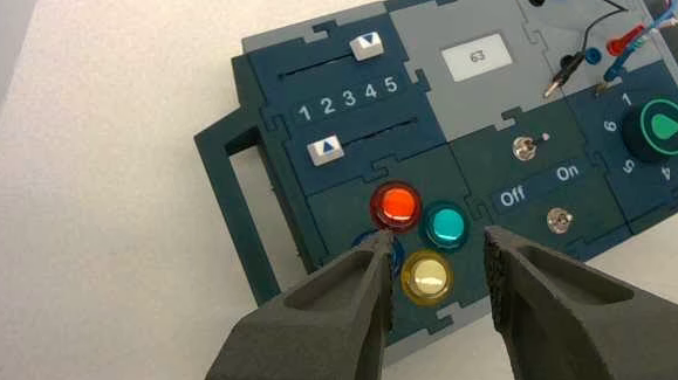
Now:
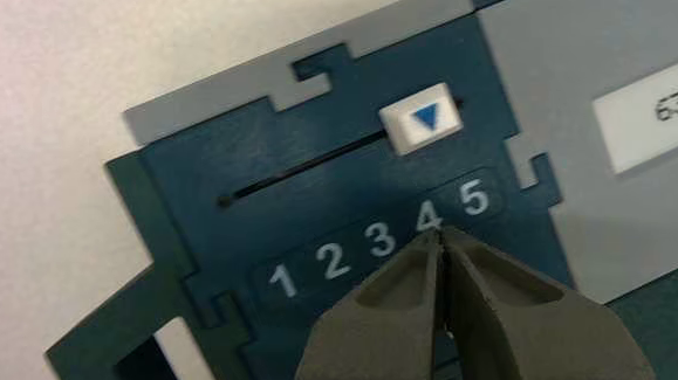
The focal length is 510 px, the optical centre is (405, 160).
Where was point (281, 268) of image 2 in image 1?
[304, 106]
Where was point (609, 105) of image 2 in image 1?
[449, 53]
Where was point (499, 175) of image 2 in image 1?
[401, 77]
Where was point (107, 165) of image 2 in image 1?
[232, 59]
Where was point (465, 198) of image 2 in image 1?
[386, 84]
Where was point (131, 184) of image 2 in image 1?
[241, 67]
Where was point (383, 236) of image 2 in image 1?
[350, 97]
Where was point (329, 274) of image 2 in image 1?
[326, 111]
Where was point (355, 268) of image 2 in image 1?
[337, 109]
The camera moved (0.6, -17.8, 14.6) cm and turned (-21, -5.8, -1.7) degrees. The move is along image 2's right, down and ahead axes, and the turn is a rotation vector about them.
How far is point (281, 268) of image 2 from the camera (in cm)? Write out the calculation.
In image 1: (304, 106)
Lens distortion: small
Corrected for the turn = (304, 106) rotated by (21, 5.8, 1.7) degrees = (354, -101)
Parallax in y = -101 − 268 = -369 px
Pixels from centre = -101 − 160 = -261 px
Depth = (focal length × move down − pixels from centre × move ahead) / parallax = (510 × (-17.8) − (-261) × 14.6) / (-369) = (-9078 − (-3810.6)) / (-369) = -5267.4 / (-369) = 14.3 cm
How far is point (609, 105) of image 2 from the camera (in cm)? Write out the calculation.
In image 1: (449, 53)
Lens distortion: small
Corrected for the turn = (449, 53) rotated by (21, 5.8, 1.7) degrees = (521, -171)
Parallax in y = -171 − 105 = -276 px
Pixels from centre = -171 − 160 = -331 px
Depth = (focal length × move down − pixels from centre × move ahead) / parallax = (510 × (-17.8) − (-331) × 14.6) / (-276) = (-9078 − (-4832.6)) / (-276) = -4245.4 / (-276) = 15.4 cm
